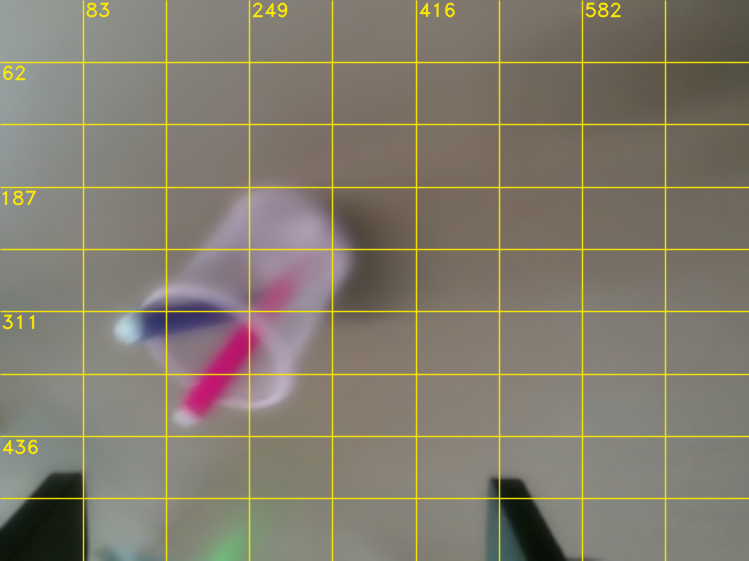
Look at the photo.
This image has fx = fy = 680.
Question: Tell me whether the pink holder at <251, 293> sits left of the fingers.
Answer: yep

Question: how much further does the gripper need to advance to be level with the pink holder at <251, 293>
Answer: The pink holder at <251, 293>: 7.3 inches.

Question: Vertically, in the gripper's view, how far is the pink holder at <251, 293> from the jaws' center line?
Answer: I'd say 0.5 inches up.

